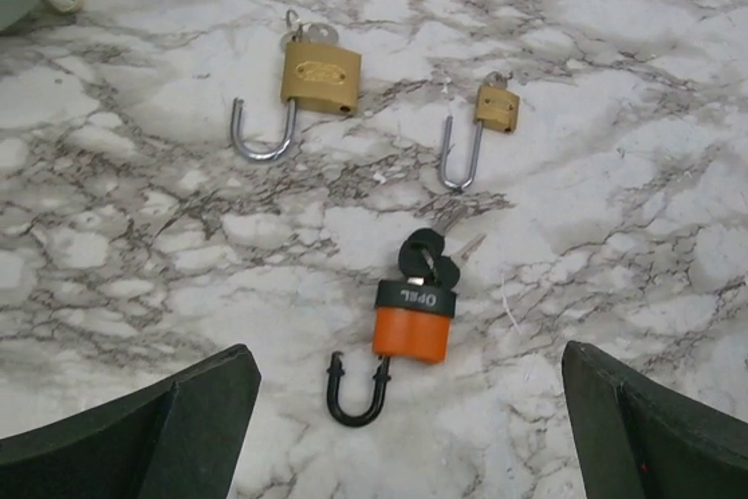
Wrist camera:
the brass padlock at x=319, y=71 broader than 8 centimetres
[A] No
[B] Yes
A
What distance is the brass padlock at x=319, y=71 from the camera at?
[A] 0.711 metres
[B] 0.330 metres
B
